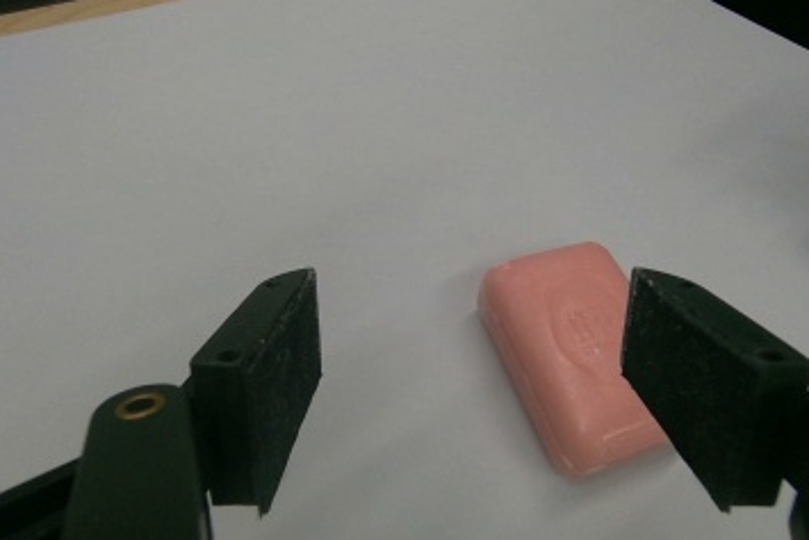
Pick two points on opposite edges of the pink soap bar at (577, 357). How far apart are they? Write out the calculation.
Actual size ≈ 7.5 cm
Edge pixels: (535, 253), (620, 460)
Size in pixels = √((620 − 535)² + (460 − 253)²) = 224 px
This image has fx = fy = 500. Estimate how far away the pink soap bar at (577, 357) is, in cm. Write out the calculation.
Distance from the camera = focal length × actual size / size in pixels = 500 × 7.5 / 224 = 16.7 cm
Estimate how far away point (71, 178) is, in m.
0.23
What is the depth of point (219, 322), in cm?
18.7
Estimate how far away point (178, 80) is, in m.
0.28
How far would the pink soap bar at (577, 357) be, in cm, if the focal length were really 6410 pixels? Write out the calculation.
Distance from the camera = focal length × actual size / size in pixels = 6410 × 7.5 / 224 = 214.6 cm
